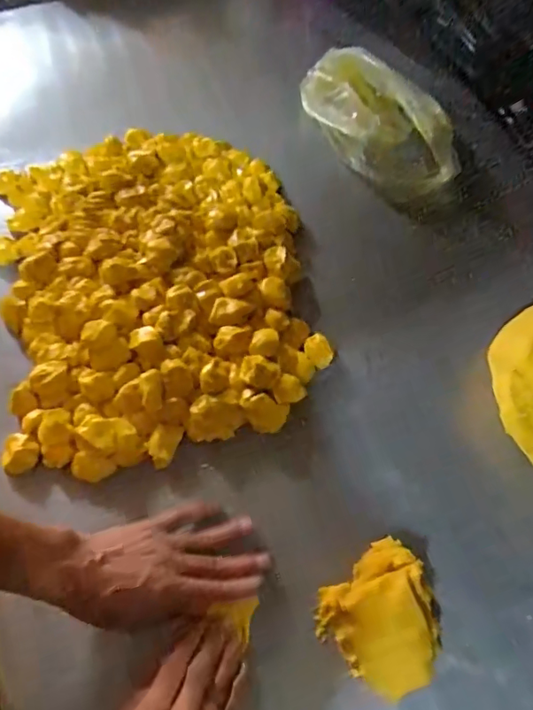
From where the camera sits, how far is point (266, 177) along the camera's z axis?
27.23 inches

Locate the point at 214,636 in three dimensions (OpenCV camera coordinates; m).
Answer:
(-0.046, 0.248, 0.446)

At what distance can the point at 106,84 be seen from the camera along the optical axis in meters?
1.07

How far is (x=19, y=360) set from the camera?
1.975 ft

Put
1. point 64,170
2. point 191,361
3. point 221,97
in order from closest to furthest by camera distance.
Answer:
point 191,361
point 64,170
point 221,97

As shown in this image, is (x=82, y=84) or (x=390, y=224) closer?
(x=390, y=224)

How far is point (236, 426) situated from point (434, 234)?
37.4cm

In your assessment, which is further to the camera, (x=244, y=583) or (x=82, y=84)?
(x=82, y=84)

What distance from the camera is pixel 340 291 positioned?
727mm

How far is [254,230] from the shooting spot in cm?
62.8

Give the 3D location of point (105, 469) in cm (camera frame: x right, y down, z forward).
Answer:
(-16.8, 12.0, 52.9)

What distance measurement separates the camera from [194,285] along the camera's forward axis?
585 mm

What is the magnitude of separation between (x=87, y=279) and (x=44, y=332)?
78 mm

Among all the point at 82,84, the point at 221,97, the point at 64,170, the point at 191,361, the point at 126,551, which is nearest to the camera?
the point at 126,551

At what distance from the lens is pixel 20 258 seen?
24.81 inches

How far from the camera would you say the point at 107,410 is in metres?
0.54

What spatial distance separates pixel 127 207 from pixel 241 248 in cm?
16.8

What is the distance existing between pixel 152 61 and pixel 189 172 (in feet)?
2.25

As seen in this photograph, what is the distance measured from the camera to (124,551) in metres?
0.45

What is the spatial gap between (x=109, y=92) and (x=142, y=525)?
39.16 inches

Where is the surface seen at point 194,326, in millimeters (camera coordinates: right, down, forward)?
(-81, -32, 565)

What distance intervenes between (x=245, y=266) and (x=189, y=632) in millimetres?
390

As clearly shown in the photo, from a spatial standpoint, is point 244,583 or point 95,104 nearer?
point 244,583
